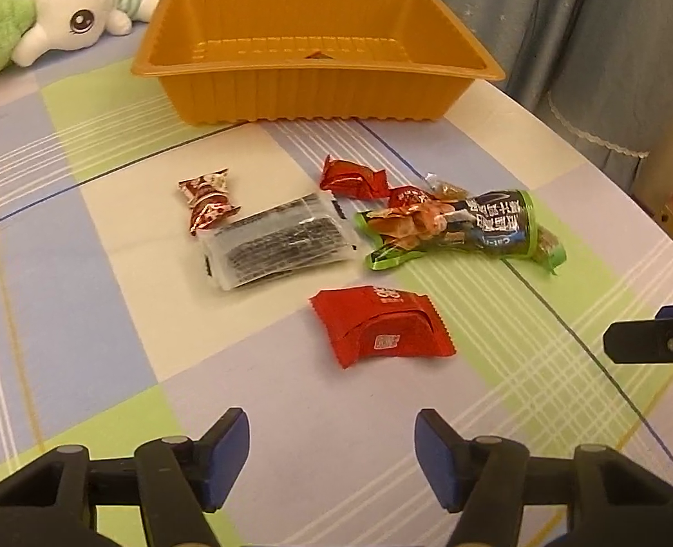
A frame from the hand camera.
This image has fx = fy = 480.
The point at 663,261 is at a depth of 0.323 meters.
The z-distance from the camera to the point at 314,204 is 0.286 meters.
The range from the camera to the point at 51,227 is 0.283 meters.
The point at 26,153 lies at roughly 0.328 meters from the camera.
The vector from the point at 496,343 to the point at 591,76 has a length of 1.171 meters.
The estimated distance from the point at 314,204 to the point at 663,261 is 0.280 meters.
Judging by eye, the point at 496,343 is 0.262 meters from the camera.
